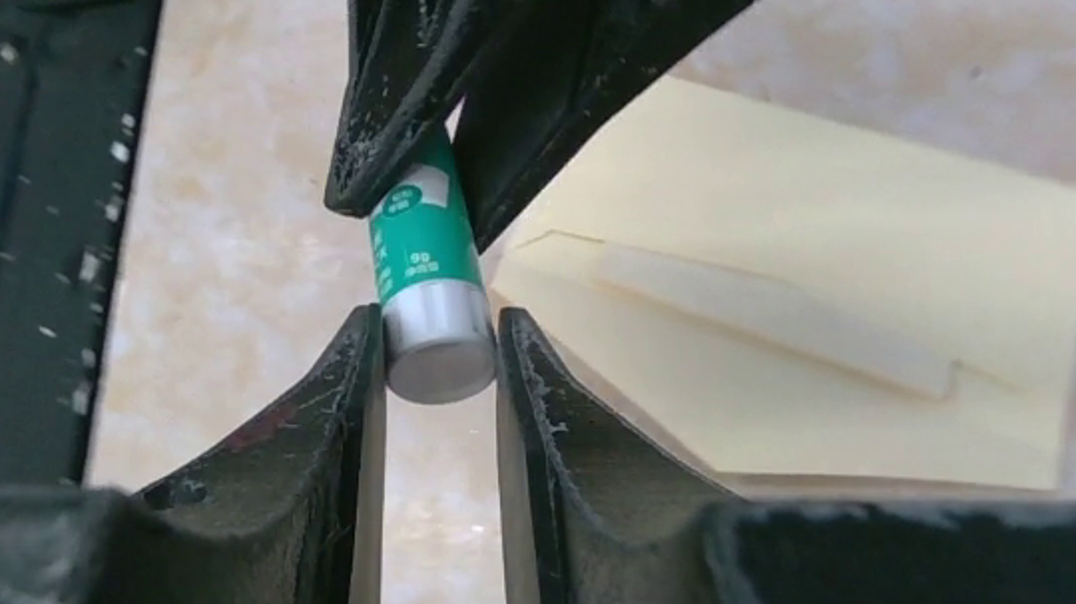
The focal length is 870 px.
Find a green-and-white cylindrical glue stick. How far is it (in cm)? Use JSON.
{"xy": [431, 296], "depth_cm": 14.2}
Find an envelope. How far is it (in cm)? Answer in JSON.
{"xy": [937, 244], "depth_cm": 34.8}
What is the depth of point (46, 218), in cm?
41.9
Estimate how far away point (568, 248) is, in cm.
37.2
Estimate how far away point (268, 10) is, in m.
0.463
